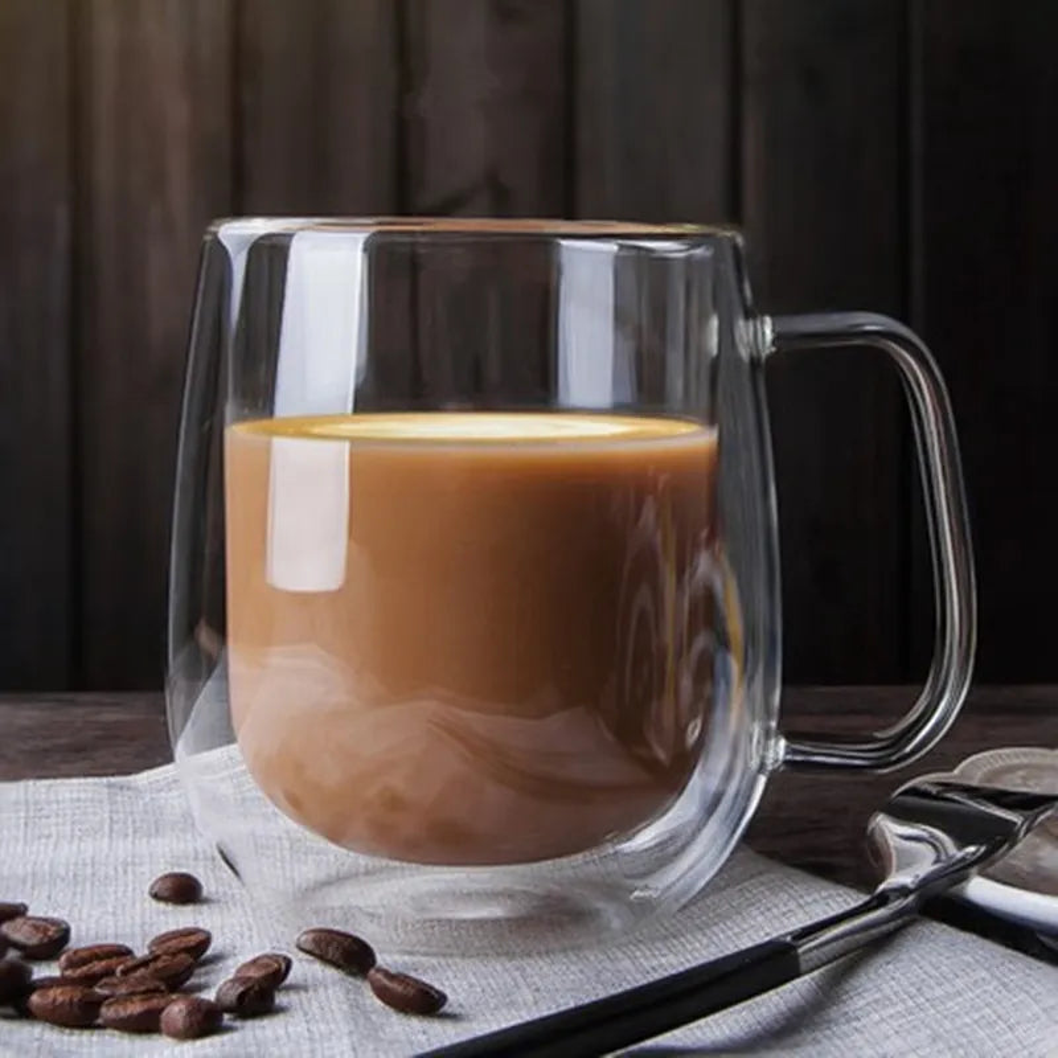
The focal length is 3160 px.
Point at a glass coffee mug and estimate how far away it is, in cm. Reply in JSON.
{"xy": [499, 569], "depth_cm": 44.2}
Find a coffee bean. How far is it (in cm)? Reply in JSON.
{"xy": [337, 950], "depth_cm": 44.4}
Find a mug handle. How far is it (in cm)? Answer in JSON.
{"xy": [940, 538], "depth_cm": 47.5}
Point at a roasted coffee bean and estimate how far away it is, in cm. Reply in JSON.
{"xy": [405, 992], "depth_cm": 42.6}
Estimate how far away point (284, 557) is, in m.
0.451
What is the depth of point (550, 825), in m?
0.453
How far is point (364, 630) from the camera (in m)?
0.445
